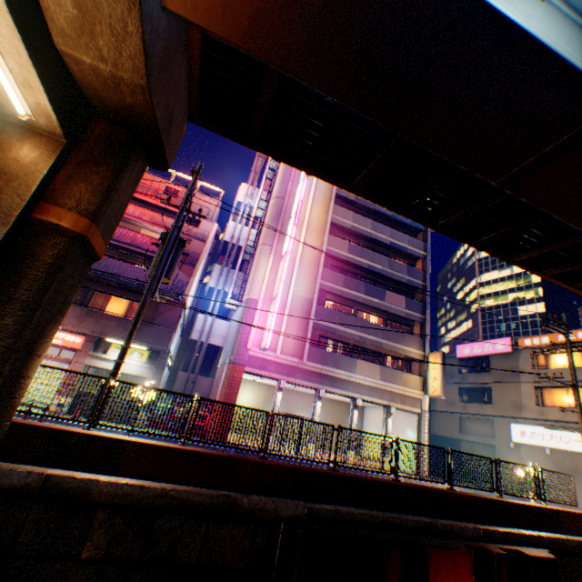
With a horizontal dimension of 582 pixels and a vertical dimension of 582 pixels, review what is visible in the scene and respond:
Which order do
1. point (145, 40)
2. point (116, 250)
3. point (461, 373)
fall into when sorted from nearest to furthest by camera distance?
point (145, 40) < point (116, 250) < point (461, 373)

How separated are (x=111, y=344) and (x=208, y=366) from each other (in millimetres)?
12397

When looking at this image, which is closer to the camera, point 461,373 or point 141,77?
point 141,77

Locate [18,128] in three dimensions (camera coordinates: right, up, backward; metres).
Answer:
(-5.17, 3.08, -5.53)

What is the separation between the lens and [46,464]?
6.39 m

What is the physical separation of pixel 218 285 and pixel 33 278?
19.3 m

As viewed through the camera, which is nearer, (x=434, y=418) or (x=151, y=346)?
(x=151, y=346)

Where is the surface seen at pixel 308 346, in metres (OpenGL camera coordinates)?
(1.25, -3.93, -20.47)

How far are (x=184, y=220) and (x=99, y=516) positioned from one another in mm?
8192

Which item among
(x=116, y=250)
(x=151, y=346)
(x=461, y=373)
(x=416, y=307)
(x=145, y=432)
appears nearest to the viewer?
(x=145, y=432)

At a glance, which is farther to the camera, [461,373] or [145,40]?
[461,373]

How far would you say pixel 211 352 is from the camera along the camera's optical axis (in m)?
26.8

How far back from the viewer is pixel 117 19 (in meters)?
4.19

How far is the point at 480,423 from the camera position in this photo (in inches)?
1114

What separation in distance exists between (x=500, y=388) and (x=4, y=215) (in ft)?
114

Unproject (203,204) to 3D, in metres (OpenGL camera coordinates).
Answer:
(-8.46, 8.37, -28.06)

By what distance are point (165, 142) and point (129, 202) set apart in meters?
1.79

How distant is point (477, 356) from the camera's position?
100 feet

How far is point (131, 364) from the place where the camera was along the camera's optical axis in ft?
54.5

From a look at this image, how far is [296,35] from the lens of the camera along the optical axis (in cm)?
465

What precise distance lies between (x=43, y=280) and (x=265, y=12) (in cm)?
587

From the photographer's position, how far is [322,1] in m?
4.21

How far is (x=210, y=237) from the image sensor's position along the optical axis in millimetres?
24531
